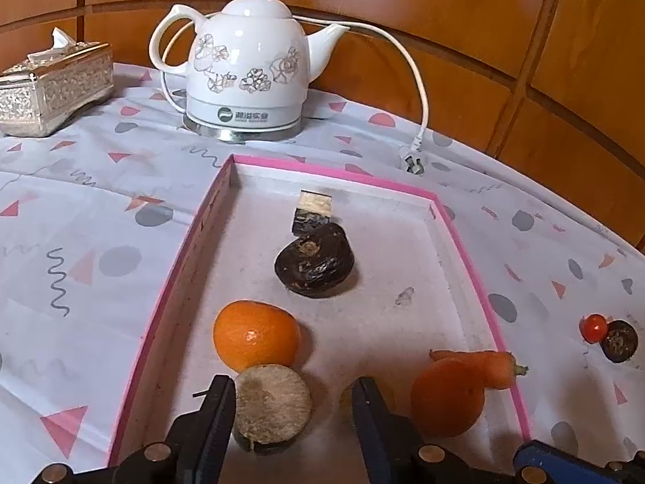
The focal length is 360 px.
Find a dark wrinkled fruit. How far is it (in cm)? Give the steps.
Location: (316, 261)
Edges: (284, 284), (347, 241)
Span in pixels = √((347 - 284)² + (284 - 241)²) = 76 px
Physical span ≈ 4.6 cm
Distance = focal length · physical span / span in pixels = 360 · 4.6 / 76 = 21.8 cm
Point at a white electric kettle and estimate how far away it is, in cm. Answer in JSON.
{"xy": [251, 68], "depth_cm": 31.3}
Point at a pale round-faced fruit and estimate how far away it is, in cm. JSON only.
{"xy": [274, 405], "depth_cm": 13.6}
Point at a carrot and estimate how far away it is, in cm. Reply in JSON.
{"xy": [494, 366], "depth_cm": 15.6}
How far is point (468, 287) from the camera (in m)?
0.224
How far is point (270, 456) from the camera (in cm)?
14.6
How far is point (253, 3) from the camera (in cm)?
29.4
